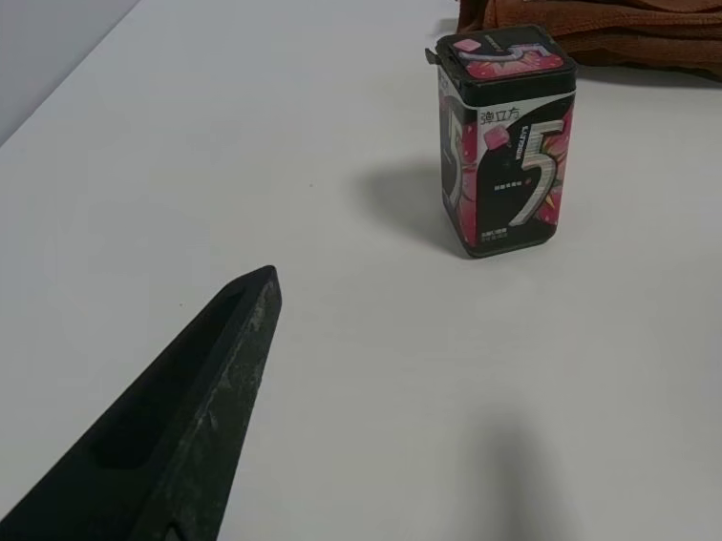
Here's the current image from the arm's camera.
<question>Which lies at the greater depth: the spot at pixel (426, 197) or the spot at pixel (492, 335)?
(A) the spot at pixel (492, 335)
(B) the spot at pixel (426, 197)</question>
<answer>B</answer>
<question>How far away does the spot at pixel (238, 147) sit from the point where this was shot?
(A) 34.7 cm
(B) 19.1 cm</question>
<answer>A</answer>
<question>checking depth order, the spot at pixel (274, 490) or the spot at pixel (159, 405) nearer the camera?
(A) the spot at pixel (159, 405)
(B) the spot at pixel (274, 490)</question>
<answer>A</answer>
